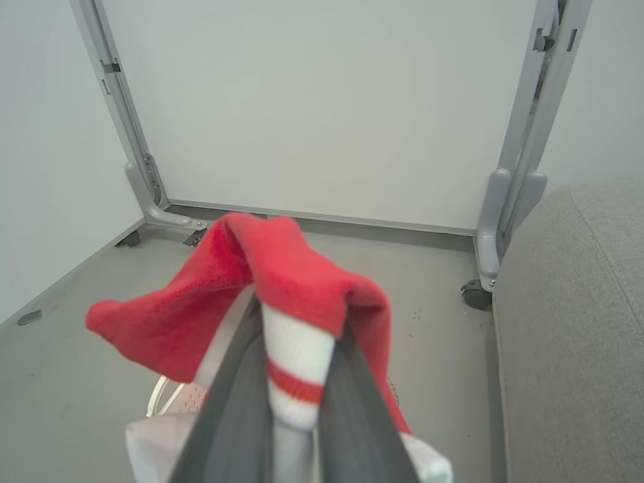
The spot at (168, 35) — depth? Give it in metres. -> About 0.761 metres.
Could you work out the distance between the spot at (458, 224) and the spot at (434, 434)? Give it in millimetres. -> About 495 millimetres.
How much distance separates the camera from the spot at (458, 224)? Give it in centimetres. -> It's roughly 85.1 centimetres from the lens.
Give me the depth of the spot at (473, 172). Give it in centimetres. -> About 77.4 centimetres from the camera.
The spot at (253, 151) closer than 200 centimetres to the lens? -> Yes.
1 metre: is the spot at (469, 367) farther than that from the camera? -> No.
